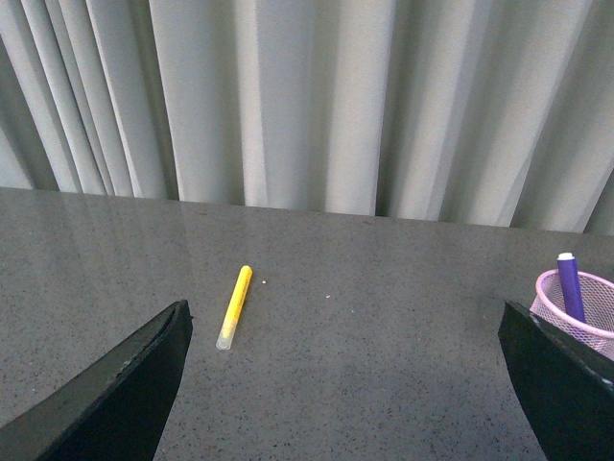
- Is the purple pen still farther away than 500 mm along the line the tool tip is pointing?
a: Yes
b: No
- b
- Which way, and how far, should the hand shift sideways to be centered on the purple pen?
a: 249 mm left
b: 249 mm right
- b
